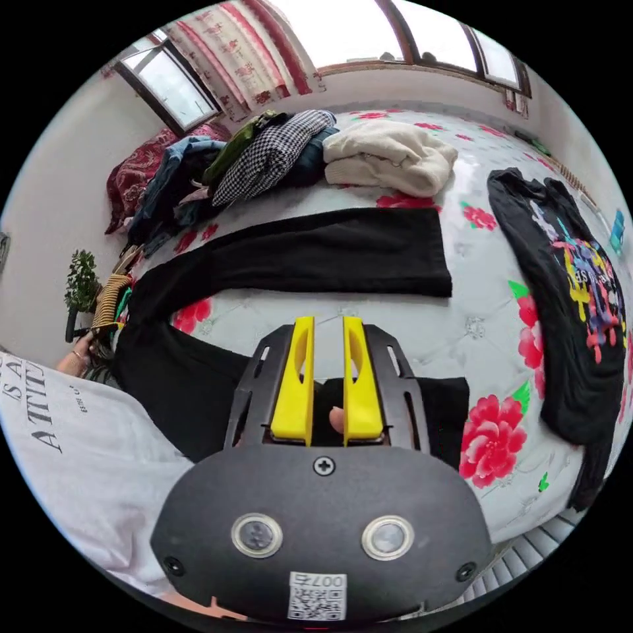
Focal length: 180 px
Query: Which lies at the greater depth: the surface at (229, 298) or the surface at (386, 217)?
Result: the surface at (229, 298)
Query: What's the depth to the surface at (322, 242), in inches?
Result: about 13 inches
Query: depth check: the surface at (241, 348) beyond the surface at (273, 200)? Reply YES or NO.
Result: NO
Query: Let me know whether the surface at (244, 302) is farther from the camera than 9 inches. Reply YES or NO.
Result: YES
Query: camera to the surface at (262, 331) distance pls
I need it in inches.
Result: about 13 inches
